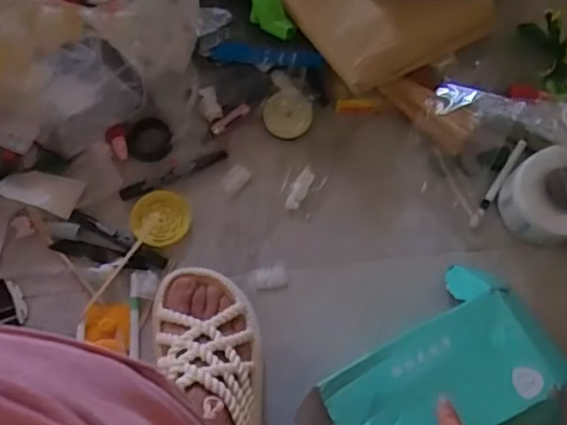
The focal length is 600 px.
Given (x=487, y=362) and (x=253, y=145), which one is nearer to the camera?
(x=487, y=362)

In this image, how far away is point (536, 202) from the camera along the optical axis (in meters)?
0.639

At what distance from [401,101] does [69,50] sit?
38.5 cm

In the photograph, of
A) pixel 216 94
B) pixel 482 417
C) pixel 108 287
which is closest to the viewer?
pixel 482 417

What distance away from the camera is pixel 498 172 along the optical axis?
28.04 inches

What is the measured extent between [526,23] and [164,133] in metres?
0.485

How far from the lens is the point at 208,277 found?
628 mm

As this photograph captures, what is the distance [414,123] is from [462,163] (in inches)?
2.82

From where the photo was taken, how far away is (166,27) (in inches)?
28.09

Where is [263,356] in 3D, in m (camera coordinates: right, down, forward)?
(-0.022, 0.155, 0.645)

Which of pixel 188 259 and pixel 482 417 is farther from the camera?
pixel 188 259

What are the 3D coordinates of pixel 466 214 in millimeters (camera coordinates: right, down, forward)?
(208, 2, 685)

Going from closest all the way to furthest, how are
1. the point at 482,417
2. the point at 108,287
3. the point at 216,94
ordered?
the point at 482,417 < the point at 108,287 < the point at 216,94

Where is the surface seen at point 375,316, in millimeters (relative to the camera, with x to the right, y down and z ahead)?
(101, 114, 657)

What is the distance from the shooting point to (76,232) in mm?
667

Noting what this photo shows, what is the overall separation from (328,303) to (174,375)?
0.639 feet

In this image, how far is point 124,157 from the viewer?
698 millimetres

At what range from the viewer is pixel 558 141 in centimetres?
64.8

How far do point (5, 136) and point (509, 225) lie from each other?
22.53 inches

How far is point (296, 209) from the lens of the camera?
69.4 cm

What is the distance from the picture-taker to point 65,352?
0.892ft

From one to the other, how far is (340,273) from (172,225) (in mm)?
197
